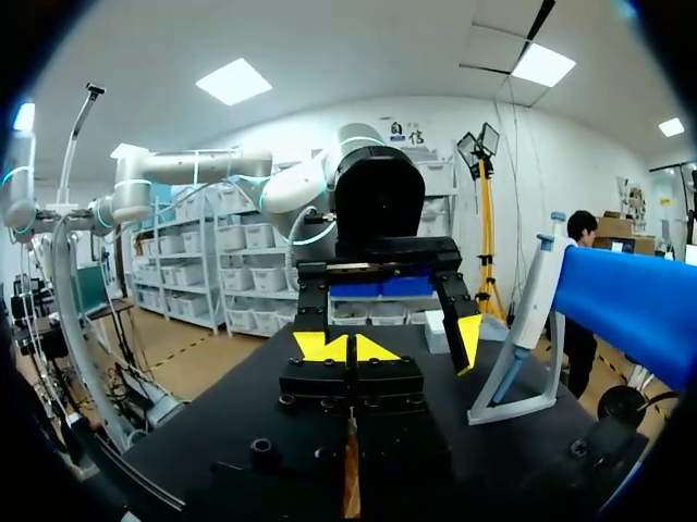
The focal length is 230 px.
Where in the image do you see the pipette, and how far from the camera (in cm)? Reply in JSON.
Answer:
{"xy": [534, 311], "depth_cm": 17.2}

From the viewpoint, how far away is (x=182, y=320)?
251.2cm

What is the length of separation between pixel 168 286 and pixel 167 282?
7.5cm

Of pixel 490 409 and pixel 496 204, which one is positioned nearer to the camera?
pixel 490 409

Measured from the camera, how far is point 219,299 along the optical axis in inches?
93.88

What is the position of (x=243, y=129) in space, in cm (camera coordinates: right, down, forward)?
(-148.6, -168.1, 253.3)

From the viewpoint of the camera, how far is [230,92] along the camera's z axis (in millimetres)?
1688

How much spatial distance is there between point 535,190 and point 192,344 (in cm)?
416.0

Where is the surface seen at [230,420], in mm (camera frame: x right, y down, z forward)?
(-203, 275, 264)

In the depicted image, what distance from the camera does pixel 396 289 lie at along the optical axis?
1750 millimetres

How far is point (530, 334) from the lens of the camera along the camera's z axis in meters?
0.17

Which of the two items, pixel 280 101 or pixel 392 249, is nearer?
pixel 392 249

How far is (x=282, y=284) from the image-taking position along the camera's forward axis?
84.39 inches

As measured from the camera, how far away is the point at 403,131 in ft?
7.16

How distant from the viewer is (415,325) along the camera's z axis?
2.163 ft

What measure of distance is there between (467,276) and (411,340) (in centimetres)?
189.2

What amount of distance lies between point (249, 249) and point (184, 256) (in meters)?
1.04
